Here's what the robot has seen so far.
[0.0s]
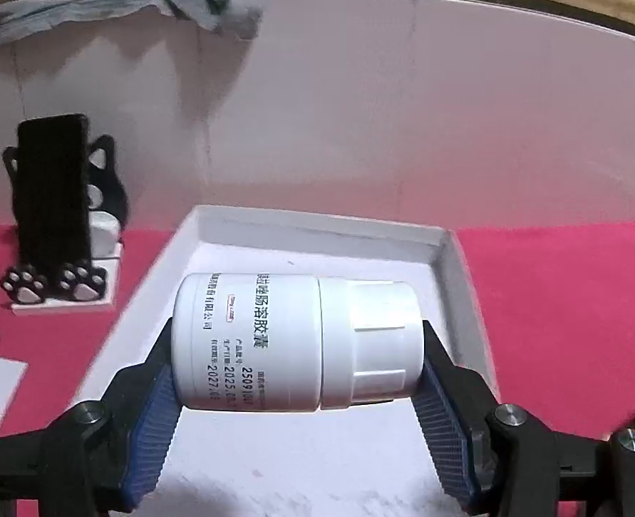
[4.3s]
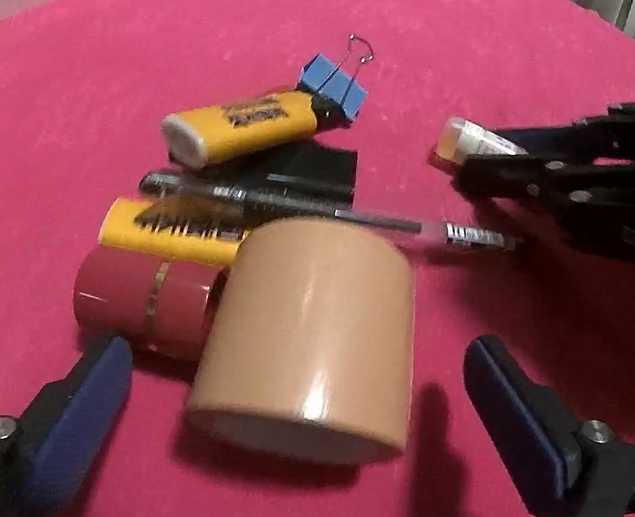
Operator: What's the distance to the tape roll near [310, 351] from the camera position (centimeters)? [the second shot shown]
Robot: 8.5 cm
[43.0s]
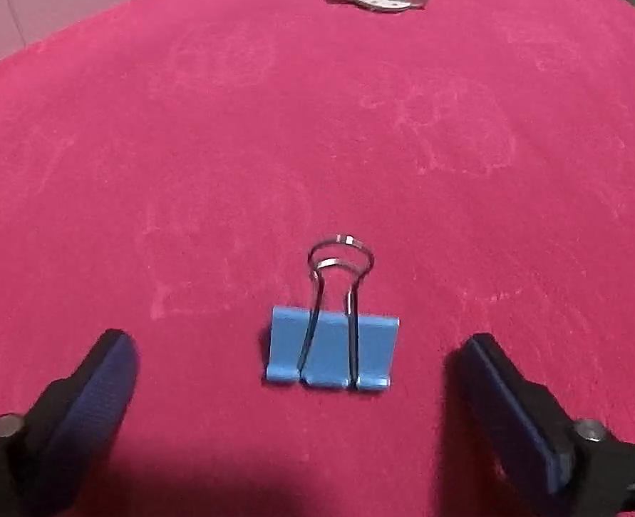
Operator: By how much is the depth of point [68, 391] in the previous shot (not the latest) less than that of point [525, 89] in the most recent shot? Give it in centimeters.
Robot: 10.1 cm
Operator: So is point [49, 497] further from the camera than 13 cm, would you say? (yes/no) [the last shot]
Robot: no
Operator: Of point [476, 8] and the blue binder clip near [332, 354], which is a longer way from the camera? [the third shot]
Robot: point [476, 8]
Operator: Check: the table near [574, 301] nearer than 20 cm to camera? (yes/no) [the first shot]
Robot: no
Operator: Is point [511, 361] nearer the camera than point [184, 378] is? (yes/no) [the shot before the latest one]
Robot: yes
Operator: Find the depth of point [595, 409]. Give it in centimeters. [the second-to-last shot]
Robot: 12.9 cm
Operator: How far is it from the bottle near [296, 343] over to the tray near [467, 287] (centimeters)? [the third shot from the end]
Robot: 27.9 cm
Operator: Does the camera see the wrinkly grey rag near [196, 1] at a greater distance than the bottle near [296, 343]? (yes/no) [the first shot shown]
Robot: yes
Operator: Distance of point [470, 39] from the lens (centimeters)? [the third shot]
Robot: 20.3 cm
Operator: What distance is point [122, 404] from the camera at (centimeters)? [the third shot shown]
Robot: 10.1 cm
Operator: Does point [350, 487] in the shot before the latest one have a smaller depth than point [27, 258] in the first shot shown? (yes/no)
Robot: yes
